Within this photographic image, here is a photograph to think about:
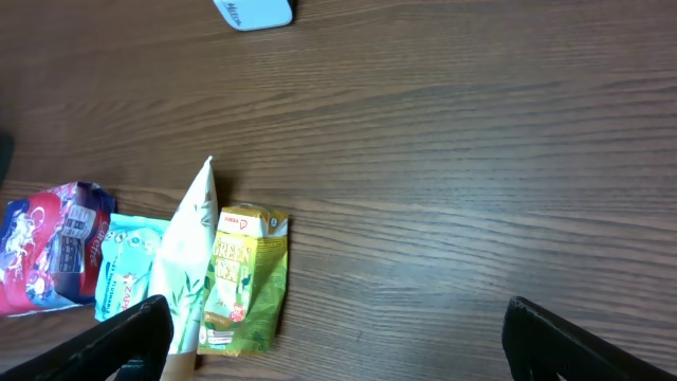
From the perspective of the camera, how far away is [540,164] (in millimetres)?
290

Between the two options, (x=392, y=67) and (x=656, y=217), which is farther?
(x=392, y=67)

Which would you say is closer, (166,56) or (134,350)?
(134,350)

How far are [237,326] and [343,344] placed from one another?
9.3cm

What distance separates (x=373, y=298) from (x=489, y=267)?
0.10 metres

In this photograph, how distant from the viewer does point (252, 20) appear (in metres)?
0.42

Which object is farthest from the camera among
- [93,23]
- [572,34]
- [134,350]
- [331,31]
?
[93,23]

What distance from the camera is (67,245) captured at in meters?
0.36

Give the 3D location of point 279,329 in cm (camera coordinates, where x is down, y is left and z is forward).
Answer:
(13.1, 5.2, 32.0)

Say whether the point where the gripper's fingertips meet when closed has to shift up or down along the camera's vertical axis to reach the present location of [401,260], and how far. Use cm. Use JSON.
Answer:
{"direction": "down", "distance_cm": 2.9}

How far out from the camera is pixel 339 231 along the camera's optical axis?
32.7cm

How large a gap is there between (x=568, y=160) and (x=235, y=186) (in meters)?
0.32

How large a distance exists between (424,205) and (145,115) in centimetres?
37.6

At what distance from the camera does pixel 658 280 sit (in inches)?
9.68

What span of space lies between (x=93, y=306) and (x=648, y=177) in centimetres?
56.1

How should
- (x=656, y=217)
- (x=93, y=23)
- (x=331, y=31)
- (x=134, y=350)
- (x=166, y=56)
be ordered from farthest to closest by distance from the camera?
(x=93, y=23) > (x=166, y=56) > (x=331, y=31) > (x=656, y=217) > (x=134, y=350)

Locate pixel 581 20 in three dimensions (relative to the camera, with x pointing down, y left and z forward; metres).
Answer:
(-0.155, -0.226, 0.313)

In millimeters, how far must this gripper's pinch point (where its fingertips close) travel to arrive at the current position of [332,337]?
230

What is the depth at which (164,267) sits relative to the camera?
0.32m

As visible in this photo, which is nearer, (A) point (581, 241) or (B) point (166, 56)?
(A) point (581, 241)

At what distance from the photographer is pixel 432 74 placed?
34.3cm

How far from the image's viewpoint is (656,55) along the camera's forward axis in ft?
0.94

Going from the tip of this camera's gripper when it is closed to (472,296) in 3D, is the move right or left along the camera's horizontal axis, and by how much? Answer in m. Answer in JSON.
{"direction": "right", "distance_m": 0.112}

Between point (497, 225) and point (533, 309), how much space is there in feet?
0.73

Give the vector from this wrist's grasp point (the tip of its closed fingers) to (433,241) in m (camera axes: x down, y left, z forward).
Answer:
(0.011, -0.086, 0.204)

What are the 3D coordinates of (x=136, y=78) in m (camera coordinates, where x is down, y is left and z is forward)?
(-0.153, 0.277, 0.475)

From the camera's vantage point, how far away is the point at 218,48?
0.44 m
